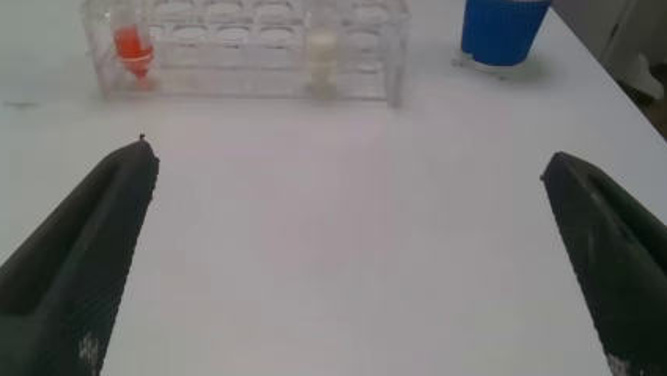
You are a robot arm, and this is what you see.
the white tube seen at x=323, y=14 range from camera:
38 cm
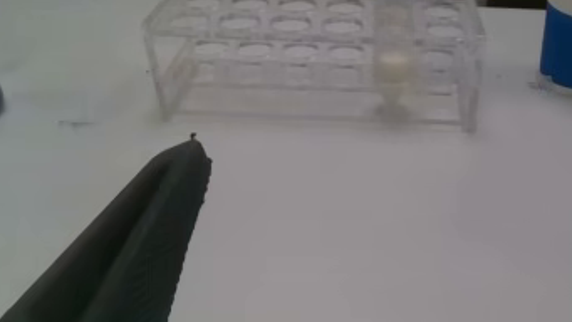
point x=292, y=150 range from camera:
39 cm
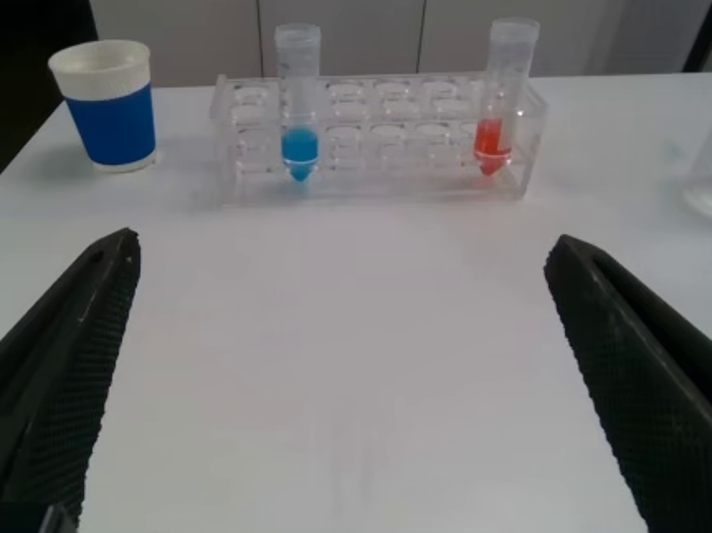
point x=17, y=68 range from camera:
266 cm
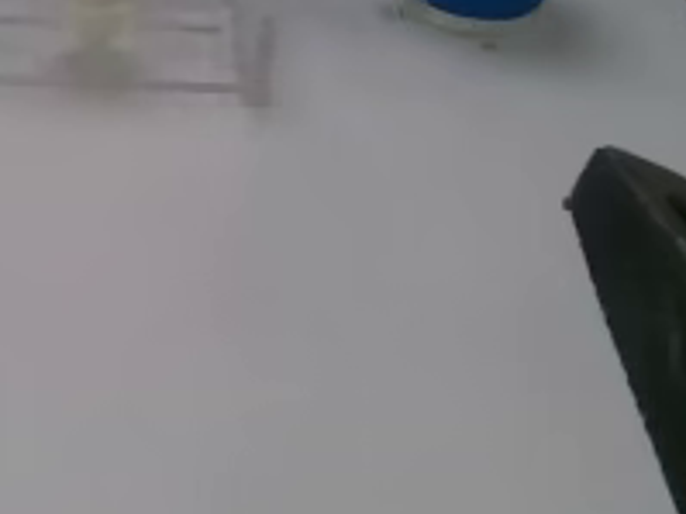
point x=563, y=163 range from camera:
42 cm
